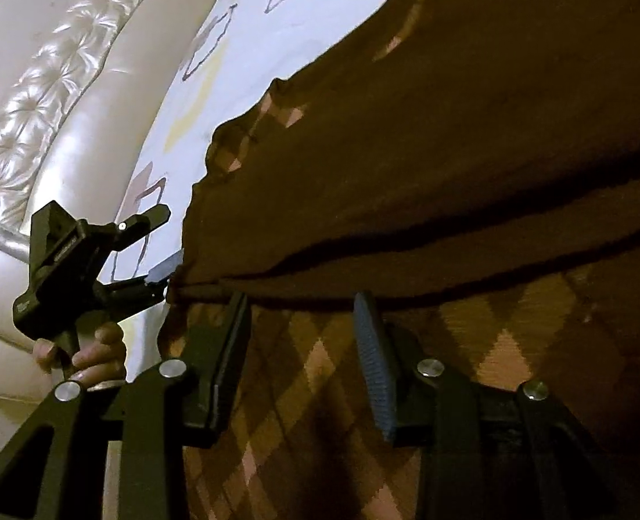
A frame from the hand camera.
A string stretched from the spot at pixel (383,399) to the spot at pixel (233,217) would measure 19.3 centimeters.
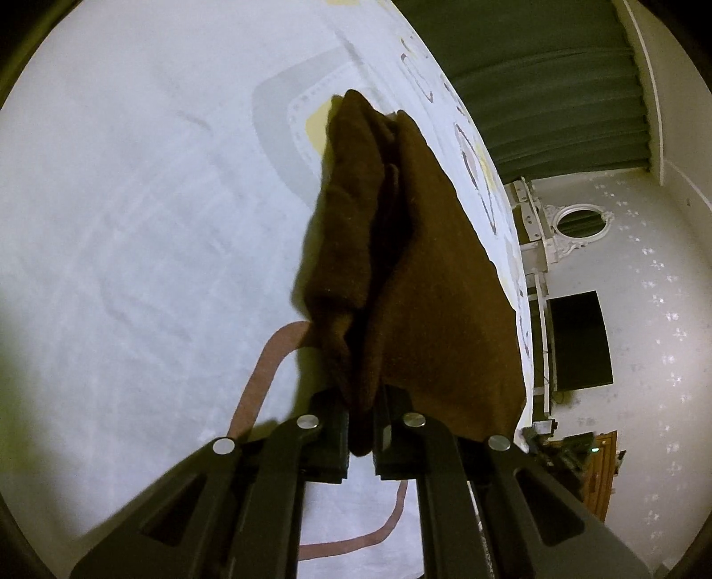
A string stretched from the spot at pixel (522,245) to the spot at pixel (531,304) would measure 58.1 centimeters.
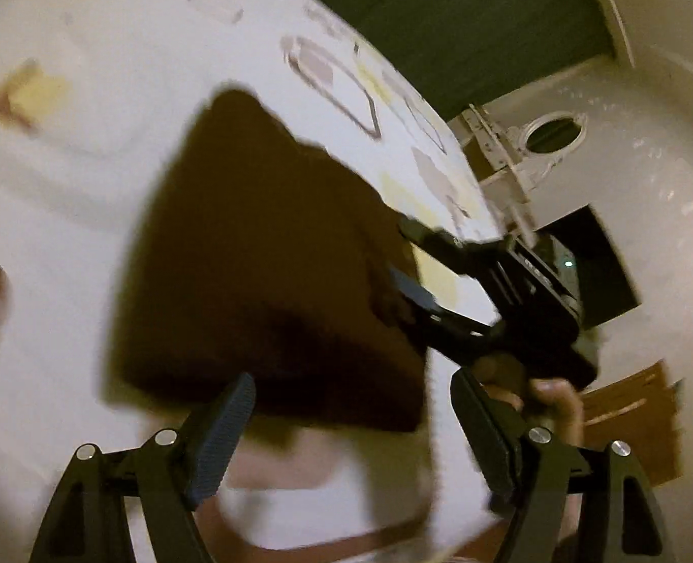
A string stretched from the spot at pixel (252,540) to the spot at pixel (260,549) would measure 0.7 centimeters.
